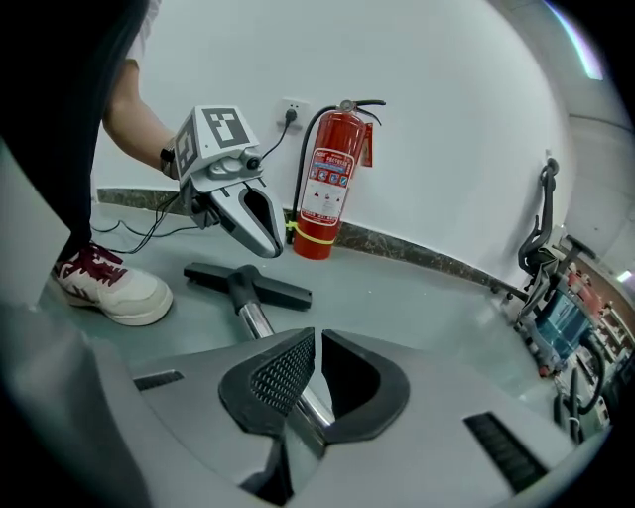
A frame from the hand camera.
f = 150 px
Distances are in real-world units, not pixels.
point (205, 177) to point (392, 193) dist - 0.573 m
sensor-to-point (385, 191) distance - 0.509 m
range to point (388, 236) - 0.589 m
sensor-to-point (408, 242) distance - 0.607 m
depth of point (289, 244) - 0.507 m
